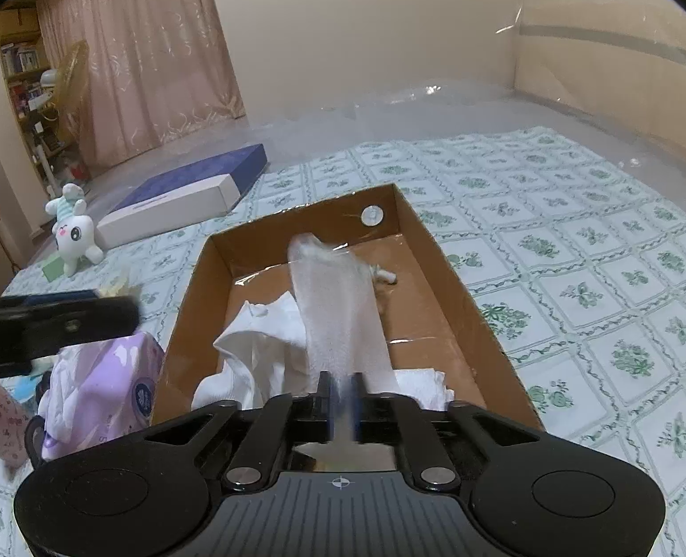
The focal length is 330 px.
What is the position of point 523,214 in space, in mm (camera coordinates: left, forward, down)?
(-239, 388, -88)

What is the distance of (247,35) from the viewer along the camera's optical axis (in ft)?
3.308

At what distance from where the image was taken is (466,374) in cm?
22.1

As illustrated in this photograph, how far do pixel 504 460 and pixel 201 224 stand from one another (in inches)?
22.66

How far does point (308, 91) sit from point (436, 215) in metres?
1.065

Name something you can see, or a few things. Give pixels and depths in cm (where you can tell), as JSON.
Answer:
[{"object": "purple tissue pack", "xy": [119, 375], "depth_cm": 21.0}, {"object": "white mesh sleeve", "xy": [337, 305]}, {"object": "cardboard box", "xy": [452, 278], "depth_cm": 22.3}]

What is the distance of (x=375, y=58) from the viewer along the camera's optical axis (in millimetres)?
1129

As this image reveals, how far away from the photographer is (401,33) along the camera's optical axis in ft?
3.511

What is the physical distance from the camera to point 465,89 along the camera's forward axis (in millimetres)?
1106

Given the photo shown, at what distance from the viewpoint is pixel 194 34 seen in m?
1.469

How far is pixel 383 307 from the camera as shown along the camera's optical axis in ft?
0.965

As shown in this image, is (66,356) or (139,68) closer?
(66,356)

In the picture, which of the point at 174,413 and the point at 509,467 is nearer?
the point at 509,467

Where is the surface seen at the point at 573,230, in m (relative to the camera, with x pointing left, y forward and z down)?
(-0.295, 0.348, -0.067)

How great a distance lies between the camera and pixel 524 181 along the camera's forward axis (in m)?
0.463

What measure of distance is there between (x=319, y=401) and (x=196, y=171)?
690 mm

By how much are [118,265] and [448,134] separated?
0.744m

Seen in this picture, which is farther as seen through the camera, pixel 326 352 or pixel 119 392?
pixel 119 392
